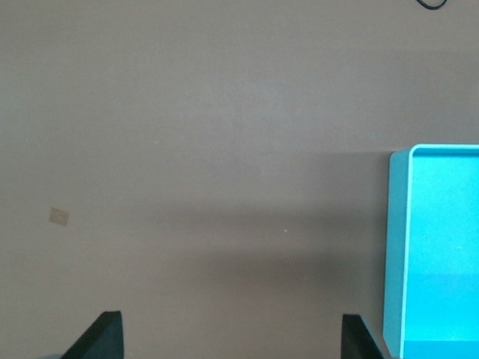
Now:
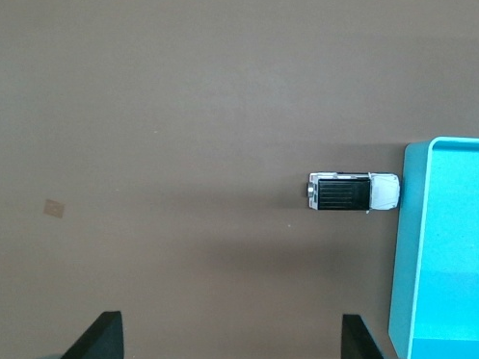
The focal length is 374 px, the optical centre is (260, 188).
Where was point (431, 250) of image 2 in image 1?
[421, 253]
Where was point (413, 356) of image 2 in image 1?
[406, 358]
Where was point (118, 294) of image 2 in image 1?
[119, 300]
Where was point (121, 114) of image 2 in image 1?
[123, 126]
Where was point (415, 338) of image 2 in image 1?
[407, 340]
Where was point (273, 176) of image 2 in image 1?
[268, 183]
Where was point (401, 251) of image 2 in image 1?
[391, 253]
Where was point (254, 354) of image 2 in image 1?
[252, 357]
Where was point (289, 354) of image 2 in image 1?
[286, 357]
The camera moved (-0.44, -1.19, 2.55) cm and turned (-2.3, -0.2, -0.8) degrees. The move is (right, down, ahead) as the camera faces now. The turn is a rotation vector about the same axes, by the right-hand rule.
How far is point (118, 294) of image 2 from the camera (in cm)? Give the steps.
Match in image 1: (119, 300)
Lens distortion: small
With the camera's turn undone = (119, 300) rotated by (2.3, 0.2, 0.8) degrees = (121, 282)
Disparity in y = 282 - 294 = -12 px
Pixels from centre = 282 - 188 = 94 px
Depth = (focal length * move down - pixels from centre * move ahead) / disparity = (374 * (-1.19) - 94 * 2.55) / (-12) = (-445.06 - 239.7) / (-12) = -684.76 / (-12) = 57.1 cm
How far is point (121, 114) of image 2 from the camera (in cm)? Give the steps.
Match in image 1: (123, 126)
Lens distortion: small
With the camera's turn undone = (123, 126) rotated by (2.3, 0.2, 0.8) degrees = (124, 109)
Disparity in y = 109 - 114 = -5 px, too small to triangulate
Depth by eye ≈ 53.6 cm
